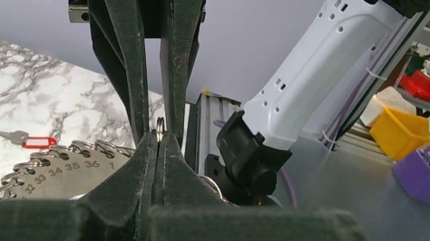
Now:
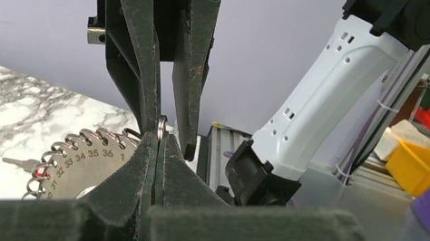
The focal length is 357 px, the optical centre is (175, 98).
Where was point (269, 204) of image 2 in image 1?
[261, 177]
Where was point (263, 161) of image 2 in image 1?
[254, 133]
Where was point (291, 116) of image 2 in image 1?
[282, 87]
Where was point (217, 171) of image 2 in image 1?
[206, 139]
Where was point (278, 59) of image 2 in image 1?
[269, 26]
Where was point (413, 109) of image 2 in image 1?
[398, 75]
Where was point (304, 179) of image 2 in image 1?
[294, 148]
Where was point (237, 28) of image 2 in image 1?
out of view
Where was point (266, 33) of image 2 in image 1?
out of view
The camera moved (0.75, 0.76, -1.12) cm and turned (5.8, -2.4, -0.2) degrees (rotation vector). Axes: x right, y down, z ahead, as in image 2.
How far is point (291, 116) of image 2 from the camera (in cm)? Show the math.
In image 1: (282, 87)
Lens distortion: small
With the camera's turn undone = (282, 87) rotated by (-5.8, 2.4, 0.2) degrees = (299, 124)
Shift in x = 299 - 291 = 8 px, too small to triangulate
Depth ~ 41.1 cm
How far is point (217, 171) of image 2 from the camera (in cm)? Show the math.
In image 1: (206, 139)
Lens distortion: small
With the camera's turn undone = (206, 139) rotated by (-5.8, 2.4, 0.2) degrees = (222, 177)
Shift in y = 177 - 171 = 6 px, too small to triangulate
Depth ~ 64.6 cm
